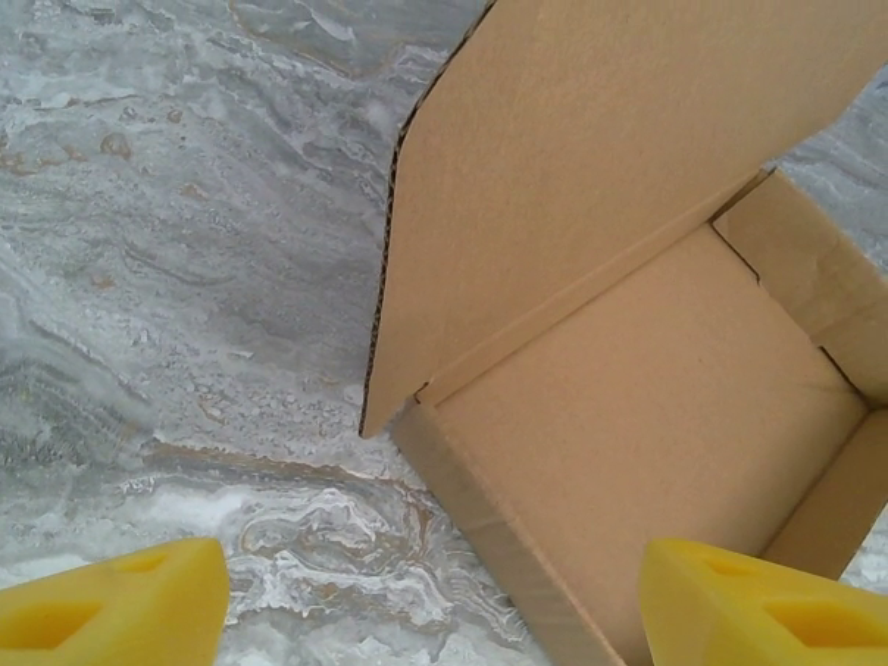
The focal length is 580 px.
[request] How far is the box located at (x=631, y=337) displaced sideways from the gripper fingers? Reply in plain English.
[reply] With respect to the gripper tips, the lateral displacement of the box located at (x=631, y=337) is 0.11 m to the right.
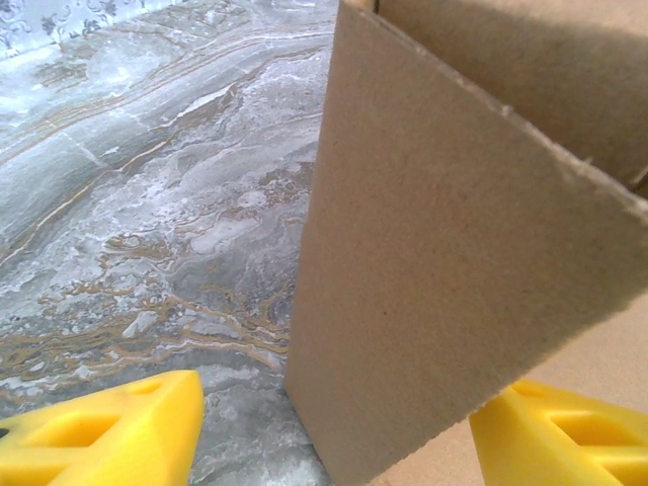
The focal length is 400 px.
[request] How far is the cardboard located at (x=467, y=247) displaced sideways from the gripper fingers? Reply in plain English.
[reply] With respect to the gripper tips, the lateral displacement of the cardboard located at (x=467, y=247) is 0.02 m to the right.
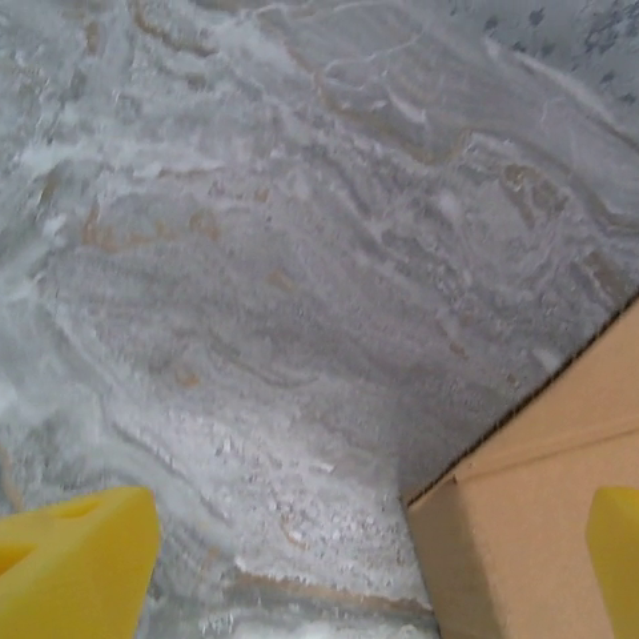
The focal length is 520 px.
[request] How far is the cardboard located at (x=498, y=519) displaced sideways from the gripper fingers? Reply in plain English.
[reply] With respect to the gripper tips, the lateral displacement of the cardboard located at (x=498, y=519) is 0.06 m to the right.
